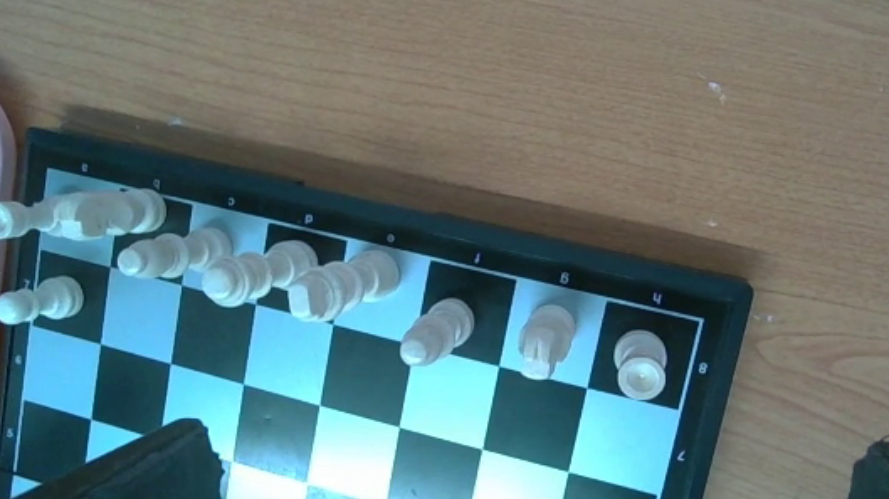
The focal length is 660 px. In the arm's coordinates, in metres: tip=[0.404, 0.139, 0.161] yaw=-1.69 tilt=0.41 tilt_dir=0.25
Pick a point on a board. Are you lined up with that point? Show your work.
Board: at (457, 498)
Spot straight below the gripper: (600, 310)
Gap right in the image: about -0.051 m
Gap up in the image: about -0.072 m
Image right, in the arm's axes = (cos(yaw), sin(yaw)) = (cos(-1.69), sin(-1.69)) = (-0.119, -0.993)
Image up, in the arm's axes = (-sin(yaw), cos(yaw)) = (0.993, -0.119)
Move = gap right * image right + gap up * image up = -0.051 * (-0.119, -0.993) + (-0.072) * (0.993, -0.119) = (-0.065, 0.059) m
New position = tip + move = (0.404, 0.139) + (-0.065, 0.059) = (0.339, 0.198) m
Distance to move = sqrt((-0.065)^2 + 0.059^2) = 0.088 m
Lined up (within 0.02 m)? 0.088 >= 0.02, so no
